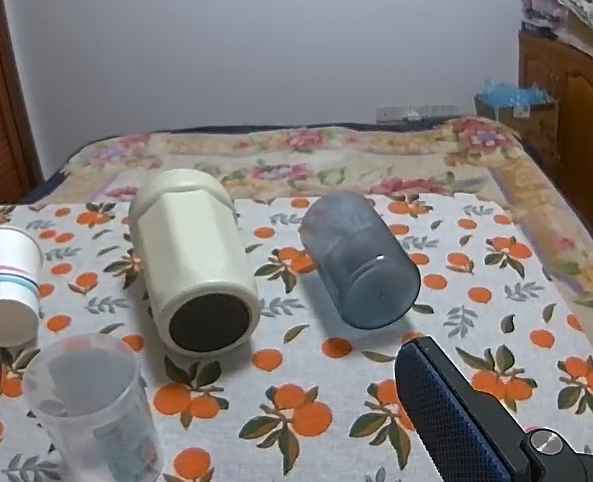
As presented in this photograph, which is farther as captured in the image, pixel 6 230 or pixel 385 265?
pixel 6 230

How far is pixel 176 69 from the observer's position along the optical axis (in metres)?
2.112

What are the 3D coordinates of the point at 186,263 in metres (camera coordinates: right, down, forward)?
(-0.068, 0.014, 0.294)

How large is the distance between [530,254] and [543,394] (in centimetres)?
16.6

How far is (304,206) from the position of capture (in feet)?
1.644

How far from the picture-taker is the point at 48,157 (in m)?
2.334

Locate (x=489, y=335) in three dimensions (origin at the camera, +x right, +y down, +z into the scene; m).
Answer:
(0.143, 0.069, 0.327)

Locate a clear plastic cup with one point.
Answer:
[95, 422]

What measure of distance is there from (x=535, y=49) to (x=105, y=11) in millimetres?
2022

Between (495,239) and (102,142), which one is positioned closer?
(495,239)

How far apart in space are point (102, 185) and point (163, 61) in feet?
3.857

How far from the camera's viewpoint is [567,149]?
1706 mm

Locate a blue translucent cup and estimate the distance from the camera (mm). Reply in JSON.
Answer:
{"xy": [358, 259], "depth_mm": 322}

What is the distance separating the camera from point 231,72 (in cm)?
212.9

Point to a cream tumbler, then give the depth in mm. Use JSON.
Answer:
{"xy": [192, 259], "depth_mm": 296}

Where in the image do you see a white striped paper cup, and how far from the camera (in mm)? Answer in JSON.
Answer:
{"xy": [4, 279], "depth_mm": 302}

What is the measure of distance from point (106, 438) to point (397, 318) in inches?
8.45

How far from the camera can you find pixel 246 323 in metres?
0.308

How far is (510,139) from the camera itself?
1.285 meters

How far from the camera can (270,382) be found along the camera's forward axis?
298mm

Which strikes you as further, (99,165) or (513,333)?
(99,165)
